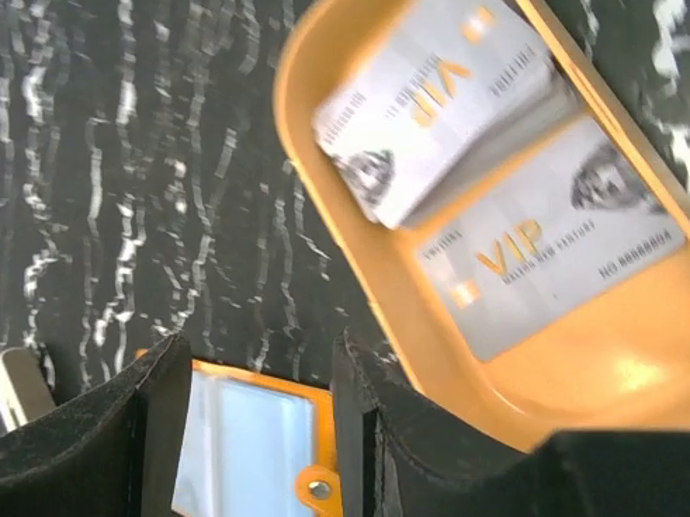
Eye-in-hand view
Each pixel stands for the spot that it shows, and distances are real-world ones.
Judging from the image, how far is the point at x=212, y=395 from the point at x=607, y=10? Looks like 261 millimetres.
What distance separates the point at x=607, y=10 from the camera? Roughly 218 millimetres.
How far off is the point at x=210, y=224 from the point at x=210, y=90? They're about 74 millimetres apart.
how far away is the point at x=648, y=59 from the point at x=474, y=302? Estimated: 102 millimetres.
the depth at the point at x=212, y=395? Approximately 340 millimetres.
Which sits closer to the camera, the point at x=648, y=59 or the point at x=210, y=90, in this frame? The point at x=648, y=59, it seems.
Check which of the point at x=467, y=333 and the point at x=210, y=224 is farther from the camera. The point at x=210, y=224 is deeper.
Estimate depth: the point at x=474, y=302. Looks like 246 millimetres.
